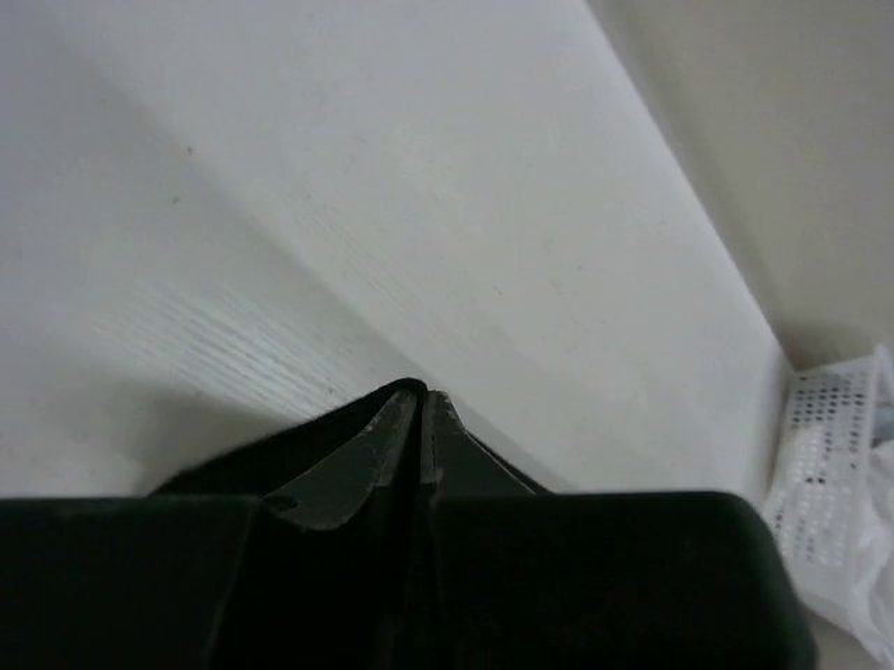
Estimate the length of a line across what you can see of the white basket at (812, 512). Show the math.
Actual span: about 29.9 cm
Opposite edges: (802, 596), (846, 361)
Apparent span = sqrt((846 - 802)^2 + (596 - 361)^2) = 239 px
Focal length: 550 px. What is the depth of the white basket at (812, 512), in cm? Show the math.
Depth = focal length * actual span / apparent span = 550 * 29.9 / 239 = 68.8 cm
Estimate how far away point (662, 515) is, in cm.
3.3
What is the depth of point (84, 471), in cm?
21.6
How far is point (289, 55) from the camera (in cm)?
27.8
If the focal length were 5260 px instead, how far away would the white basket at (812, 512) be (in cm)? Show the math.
Depth = focal length * actual span / apparent span = 5260 * 29.9 / 239 = 658.1 cm
